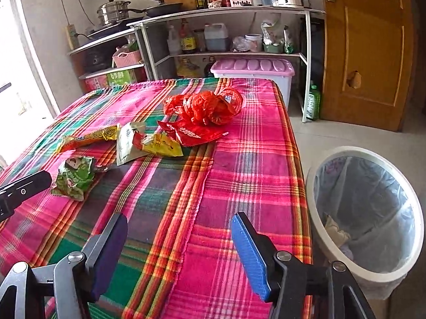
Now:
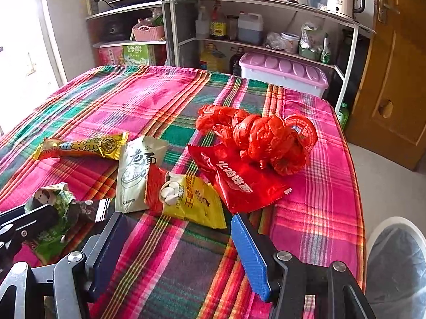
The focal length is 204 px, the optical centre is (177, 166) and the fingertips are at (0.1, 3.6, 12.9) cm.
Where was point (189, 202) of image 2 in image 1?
[157, 143]
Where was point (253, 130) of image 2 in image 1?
[193, 101]
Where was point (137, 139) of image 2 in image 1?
[126, 124]
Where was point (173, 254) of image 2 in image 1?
[153, 175]
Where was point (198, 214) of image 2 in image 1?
[164, 149]
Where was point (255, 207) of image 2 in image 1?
[201, 142]
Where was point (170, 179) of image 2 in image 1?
[147, 136]
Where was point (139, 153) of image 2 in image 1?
[128, 130]
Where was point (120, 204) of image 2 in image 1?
[119, 160]
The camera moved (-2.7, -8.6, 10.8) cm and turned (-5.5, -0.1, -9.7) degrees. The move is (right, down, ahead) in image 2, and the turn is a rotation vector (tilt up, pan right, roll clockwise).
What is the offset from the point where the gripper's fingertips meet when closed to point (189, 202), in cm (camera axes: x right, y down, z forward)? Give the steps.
Same point in image 1: (157, 143)
Lens distortion: small
Without the rotation = (157, 143) rotated by (5.5, 0.1, 9.7) degrees = (163, 120)
Parallax in y = 120 − 202 = -82 px
Pixels from centre = 120 − 166 = -46 px
Depth = (focal length × move down − pixels from centre × move ahead) ÷ parallax = (204 × (-8.6) − (-46) × 10.8) ÷ (-82) = (-1754.4 − (-496.8)) ÷ (-82) = -1257.6 ÷ (-82) = 15.3 cm
Right of the camera = (x − centre x) × depth ÷ focal length = (189 − 177) × 15.3 ÷ 204 = 0.9 cm
Down from the camera = (y − centre y) × depth ÷ focal length = (202 − 166) × 15.3 ÷ 204 = 2.7 cm
From the fingertips = (right, down, depth) − fingertips = (0.9, 2.7, 15.3) − (0.1, 3.6, 12.9) = (0.8, -0.9, 2.4) cm
Is that point where the fingertips would close? no
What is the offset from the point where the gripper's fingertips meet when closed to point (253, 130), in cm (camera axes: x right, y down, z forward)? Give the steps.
Same point in image 1: (193, 101)
Lens distortion: small
Without the rotation = (193, 101) rotated by (5.5, 0.1, 9.7) degrees = (207, 83)
Parallax in y = 83 − 130 = -47 px
Pixels from centre = 83 − 166 = -83 px
Depth = (focal length × move down − pixels from centre × move ahead) ÷ parallax = (204 × (-8.6) − (-83) × 10.8) ÷ (-47) = (-1754.4 − (-896.4)) ÷ (-47) = -858 ÷ (-47) = 18.3 cm
Right of the camera ≈ 7.2 cm
Down from the camera ≈ -3.4 cm
From the fingertips = (right, down, depth) − fingertips = (7.2, -3.4, 18.3) − (0.1, 3.6, 12.9) = (7.1, -7.0, 5.4) cm
Is that point where the fingertips would close? no
